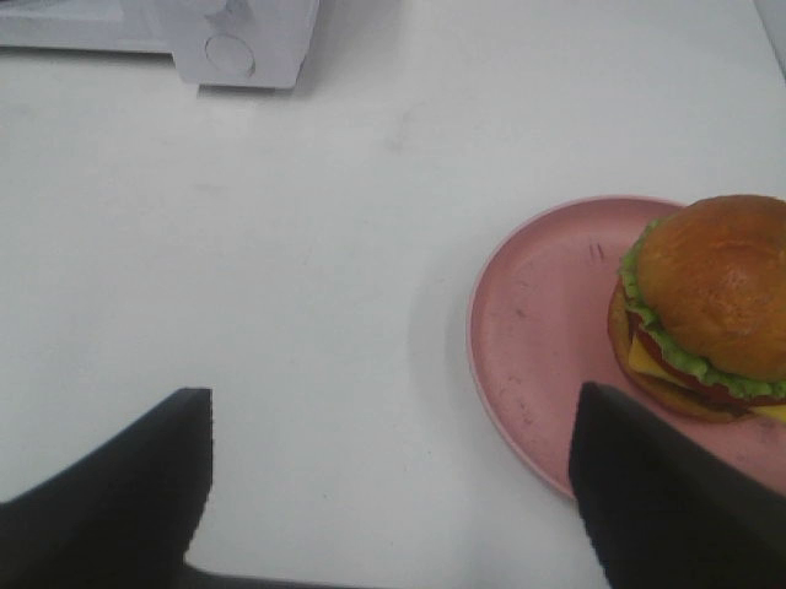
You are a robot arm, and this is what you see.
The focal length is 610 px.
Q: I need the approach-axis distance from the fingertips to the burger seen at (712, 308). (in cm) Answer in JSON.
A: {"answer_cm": 16.4}
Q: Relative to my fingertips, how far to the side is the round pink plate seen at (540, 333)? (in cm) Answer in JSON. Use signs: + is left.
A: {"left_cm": -9.6}
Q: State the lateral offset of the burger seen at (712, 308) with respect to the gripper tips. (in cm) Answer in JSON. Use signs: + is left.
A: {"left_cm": -15.6}
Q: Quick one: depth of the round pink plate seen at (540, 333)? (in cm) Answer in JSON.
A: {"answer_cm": 37.8}
